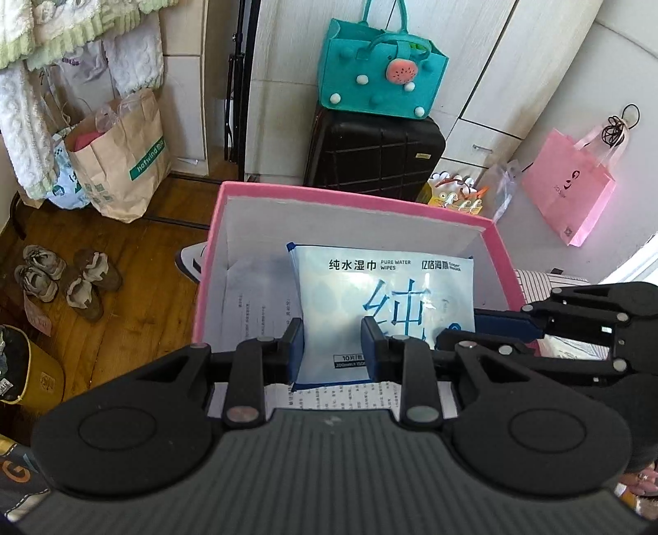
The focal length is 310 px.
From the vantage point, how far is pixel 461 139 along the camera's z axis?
38.30 inches

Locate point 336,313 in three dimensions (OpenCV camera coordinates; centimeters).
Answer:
(0.3, 2.8, 14.7)

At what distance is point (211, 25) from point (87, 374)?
1.107 meters

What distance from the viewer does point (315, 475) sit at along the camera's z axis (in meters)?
0.043

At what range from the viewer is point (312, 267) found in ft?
0.510

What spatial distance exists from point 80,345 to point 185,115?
837 mm

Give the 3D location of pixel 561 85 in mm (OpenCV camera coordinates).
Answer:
(834, -615, 740)

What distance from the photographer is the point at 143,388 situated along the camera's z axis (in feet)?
0.199

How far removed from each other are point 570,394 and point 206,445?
82mm

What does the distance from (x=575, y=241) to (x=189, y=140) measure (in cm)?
132.9

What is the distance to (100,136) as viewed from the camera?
592 millimetres

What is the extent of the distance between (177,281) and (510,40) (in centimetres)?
128.9

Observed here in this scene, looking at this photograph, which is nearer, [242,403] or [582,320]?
[242,403]

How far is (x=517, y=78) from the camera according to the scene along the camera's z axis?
29.34 inches

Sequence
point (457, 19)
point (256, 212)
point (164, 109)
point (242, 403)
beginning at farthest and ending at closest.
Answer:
point (164, 109)
point (457, 19)
point (256, 212)
point (242, 403)

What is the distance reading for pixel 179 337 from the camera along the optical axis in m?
0.798

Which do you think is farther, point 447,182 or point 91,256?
point 447,182

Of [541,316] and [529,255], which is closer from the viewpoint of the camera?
[541,316]

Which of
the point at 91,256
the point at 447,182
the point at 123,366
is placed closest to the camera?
the point at 123,366

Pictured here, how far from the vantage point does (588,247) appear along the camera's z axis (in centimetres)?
68.1

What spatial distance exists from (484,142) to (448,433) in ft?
3.843

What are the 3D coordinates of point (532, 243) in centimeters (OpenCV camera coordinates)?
(72.9, -4.7, 94.1)

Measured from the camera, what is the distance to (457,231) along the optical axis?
0.715ft
